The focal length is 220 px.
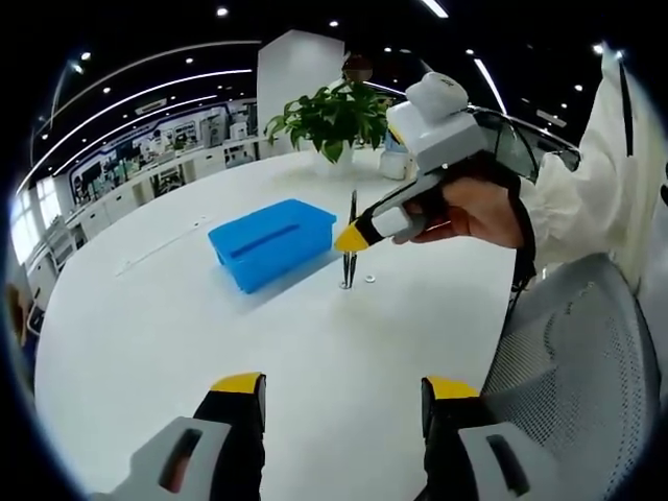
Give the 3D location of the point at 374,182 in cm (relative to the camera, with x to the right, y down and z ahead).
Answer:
(8.7, -26.7, 63.8)

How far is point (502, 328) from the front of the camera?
0.740 ft

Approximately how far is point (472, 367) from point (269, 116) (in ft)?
11.21

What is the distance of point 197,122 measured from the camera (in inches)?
136.07

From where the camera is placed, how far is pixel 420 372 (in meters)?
0.19

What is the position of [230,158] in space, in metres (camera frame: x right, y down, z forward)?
(-2.114, -2.021, 3.250)

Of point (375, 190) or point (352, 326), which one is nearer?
point (352, 326)

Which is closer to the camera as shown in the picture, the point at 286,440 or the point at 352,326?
the point at 286,440

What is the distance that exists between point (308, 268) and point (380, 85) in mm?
5230

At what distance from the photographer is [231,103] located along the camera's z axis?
357.6 centimetres

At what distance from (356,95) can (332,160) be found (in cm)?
22.6

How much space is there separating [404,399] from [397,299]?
0.13 metres

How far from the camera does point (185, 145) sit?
3.38 m

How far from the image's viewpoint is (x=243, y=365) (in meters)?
0.19

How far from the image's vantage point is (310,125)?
1.750ft

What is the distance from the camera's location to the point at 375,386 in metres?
0.18

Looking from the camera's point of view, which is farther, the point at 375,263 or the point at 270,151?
the point at 270,151
